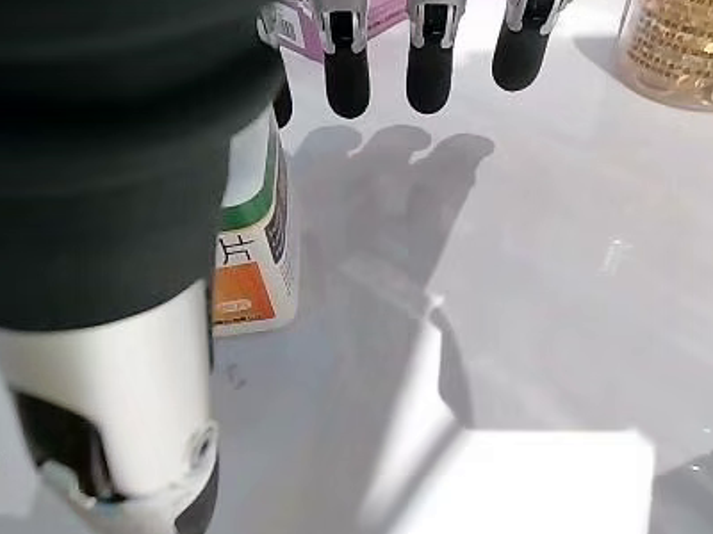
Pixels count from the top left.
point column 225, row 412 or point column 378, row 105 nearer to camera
Looks like point column 225, row 412.
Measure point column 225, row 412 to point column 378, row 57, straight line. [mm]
roughly 134 millimeters
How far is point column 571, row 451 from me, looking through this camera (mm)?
Its depth is about 111 millimeters.
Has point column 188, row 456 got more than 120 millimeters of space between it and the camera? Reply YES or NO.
NO.
